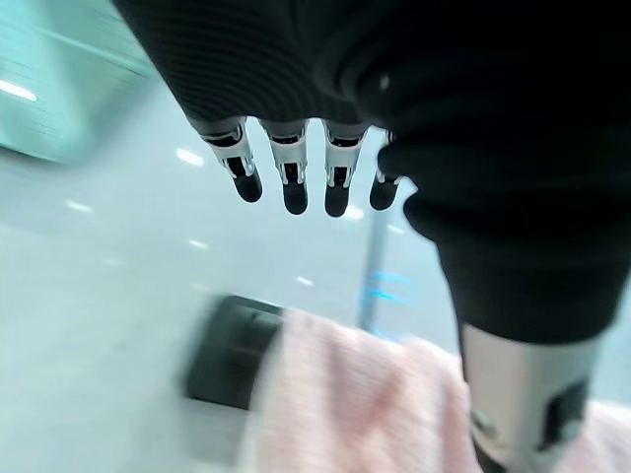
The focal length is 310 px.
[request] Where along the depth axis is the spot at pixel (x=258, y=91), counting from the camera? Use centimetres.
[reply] around 8 centimetres
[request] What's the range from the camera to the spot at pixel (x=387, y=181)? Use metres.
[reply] around 0.16 metres
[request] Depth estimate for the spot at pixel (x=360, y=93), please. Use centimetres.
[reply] around 6 centimetres
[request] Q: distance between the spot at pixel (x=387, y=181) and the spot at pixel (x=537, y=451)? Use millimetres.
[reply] around 121 millimetres
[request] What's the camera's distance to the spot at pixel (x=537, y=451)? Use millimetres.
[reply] around 83 millimetres
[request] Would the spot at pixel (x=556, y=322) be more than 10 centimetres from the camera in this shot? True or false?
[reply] false
